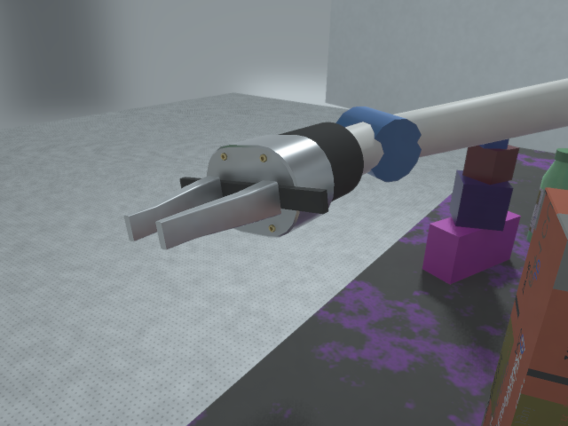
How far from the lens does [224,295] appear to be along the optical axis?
1.738 m

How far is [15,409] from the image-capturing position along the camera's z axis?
3.982ft

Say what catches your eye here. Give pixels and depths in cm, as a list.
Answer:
- cube (479, 203): 53.5 cm

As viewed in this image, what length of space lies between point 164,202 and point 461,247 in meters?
0.394

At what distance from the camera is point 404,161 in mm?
391

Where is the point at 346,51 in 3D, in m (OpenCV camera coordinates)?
(0.733, -1.886, 5.307)

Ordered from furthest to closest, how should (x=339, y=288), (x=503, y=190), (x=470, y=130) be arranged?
(x=339, y=288)
(x=503, y=190)
(x=470, y=130)

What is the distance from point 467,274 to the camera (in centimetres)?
56.4

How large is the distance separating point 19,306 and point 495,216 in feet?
5.462

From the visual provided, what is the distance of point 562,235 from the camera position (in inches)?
8.25

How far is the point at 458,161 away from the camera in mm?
3488

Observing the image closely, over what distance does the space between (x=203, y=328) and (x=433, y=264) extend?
1.135 meters

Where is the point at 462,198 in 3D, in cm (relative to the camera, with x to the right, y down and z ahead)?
(21.2, -1.7, 53.6)

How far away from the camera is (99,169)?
3.087 metres

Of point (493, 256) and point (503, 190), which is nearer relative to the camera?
point (503, 190)

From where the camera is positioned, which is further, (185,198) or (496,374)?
(496,374)

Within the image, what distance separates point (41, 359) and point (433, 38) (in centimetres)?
421.1

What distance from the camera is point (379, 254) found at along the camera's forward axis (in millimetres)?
2075
